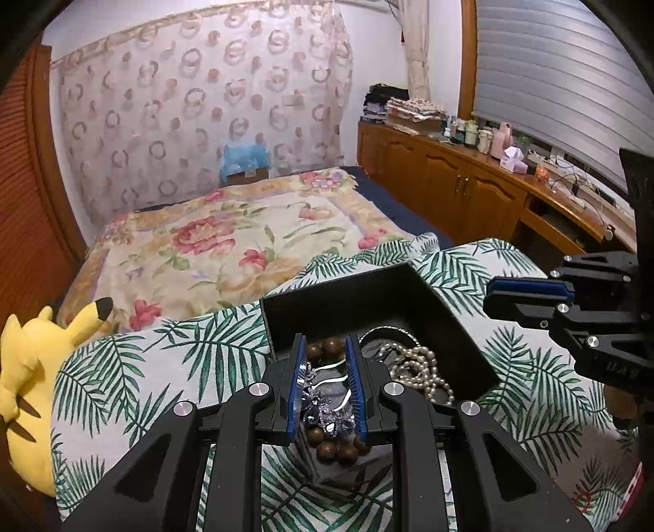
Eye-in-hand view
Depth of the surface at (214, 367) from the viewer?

In this image, the depth of the surface at (214, 367) is roughly 19.1 cm.

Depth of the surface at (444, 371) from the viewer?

In this image, the depth of the surface at (444, 371) is roughly 17.8 cm.

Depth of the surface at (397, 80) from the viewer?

In this image, the depth of the surface at (397, 80) is roughly 161.4 cm.

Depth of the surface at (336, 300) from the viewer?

In this image, the depth of the surface at (336, 300) is roughly 19.8 cm.

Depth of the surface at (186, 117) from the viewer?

In this image, the depth of the surface at (186, 117) is roughly 129.3 cm.

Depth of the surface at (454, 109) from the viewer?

In this image, the depth of the surface at (454, 109) is roughly 136.7 cm.

